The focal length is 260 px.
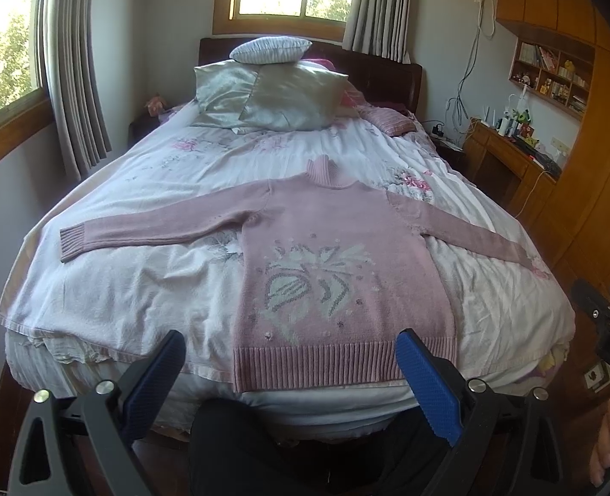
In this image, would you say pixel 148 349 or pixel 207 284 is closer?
pixel 148 349

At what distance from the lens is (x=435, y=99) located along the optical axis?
1.907 m

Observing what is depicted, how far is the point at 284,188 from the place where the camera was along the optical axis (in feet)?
2.319

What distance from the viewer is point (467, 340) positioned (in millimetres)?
466

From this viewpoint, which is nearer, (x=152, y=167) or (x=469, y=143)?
(x=152, y=167)

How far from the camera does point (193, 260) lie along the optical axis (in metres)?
0.486

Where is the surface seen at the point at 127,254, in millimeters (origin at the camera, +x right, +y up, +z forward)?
(-351, -11, 435)

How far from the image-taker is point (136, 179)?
63.4 cm

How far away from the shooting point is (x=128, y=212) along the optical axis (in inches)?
20.91

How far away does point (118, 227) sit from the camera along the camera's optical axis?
1.573ft

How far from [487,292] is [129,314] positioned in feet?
2.567

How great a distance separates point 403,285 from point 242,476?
0.458 metres

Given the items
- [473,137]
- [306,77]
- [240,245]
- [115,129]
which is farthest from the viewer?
[473,137]

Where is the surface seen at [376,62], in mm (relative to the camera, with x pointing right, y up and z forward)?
(578, 1447, 1624)

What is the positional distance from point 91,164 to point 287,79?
1.142 meters

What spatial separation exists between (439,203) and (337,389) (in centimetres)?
67.3

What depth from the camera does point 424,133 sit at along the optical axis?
4.857 feet

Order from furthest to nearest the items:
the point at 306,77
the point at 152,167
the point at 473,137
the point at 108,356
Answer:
the point at 473,137, the point at 306,77, the point at 152,167, the point at 108,356

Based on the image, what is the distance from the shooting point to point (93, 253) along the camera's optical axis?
41.1cm

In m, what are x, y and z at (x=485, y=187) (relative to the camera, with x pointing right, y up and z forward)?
(1.763, 0.599, 2.071)

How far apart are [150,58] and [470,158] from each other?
3055 mm

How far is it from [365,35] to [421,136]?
943 millimetres
